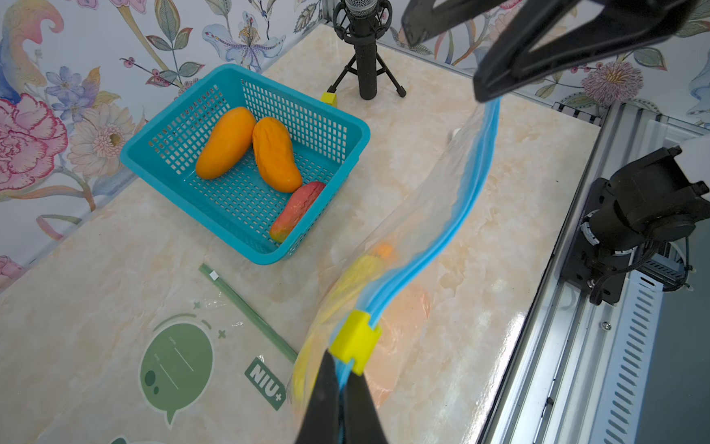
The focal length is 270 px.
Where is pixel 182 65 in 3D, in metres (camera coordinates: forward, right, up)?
(0.532, -0.356, 0.302)

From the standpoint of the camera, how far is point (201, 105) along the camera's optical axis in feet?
1.626

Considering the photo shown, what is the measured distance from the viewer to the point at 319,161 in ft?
1.722

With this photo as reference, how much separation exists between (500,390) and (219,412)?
0.364 meters

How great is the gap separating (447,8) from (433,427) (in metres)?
0.402

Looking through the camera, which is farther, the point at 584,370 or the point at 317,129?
the point at 317,129

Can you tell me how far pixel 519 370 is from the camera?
375 millimetres

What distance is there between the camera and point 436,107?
0.585 m

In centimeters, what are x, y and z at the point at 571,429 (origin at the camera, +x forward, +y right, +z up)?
(34.8, 25.5, -23.0)

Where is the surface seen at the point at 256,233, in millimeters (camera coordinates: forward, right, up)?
(459, -170, -17)

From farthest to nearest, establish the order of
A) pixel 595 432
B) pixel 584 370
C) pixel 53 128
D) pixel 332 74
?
pixel 332 74 → pixel 53 128 → pixel 584 370 → pixel 595 432

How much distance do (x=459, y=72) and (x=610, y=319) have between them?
0.544 metres

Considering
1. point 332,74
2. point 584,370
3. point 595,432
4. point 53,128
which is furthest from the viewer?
point 332,74

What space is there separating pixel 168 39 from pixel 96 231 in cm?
36.2

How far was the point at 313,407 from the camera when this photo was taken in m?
0.071

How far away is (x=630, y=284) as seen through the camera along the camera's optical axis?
41.8 cm

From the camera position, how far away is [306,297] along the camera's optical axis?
420mm

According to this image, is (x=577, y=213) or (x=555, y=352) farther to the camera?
(x=577, y=213)

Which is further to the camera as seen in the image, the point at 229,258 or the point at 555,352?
the point at 229,258

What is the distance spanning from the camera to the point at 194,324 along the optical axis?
15.93 inches

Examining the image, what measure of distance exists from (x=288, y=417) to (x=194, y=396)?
13.2 cm

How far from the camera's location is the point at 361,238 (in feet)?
1.506
